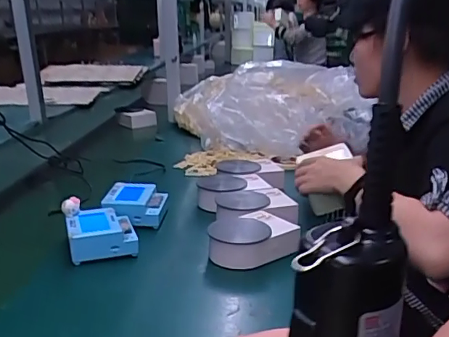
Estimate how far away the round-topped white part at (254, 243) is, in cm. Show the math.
Edges: (208, 249), (300, 231)
Physical size ≈ 15.0 cm
Size in pixels = √((300 - 208)² + (249 - 231)²) = 94 px
Focal length ≈ 490 px
Distance = focal length × physical size / size in pixels = 490 × 15.0 / 94 = 78.2 cm
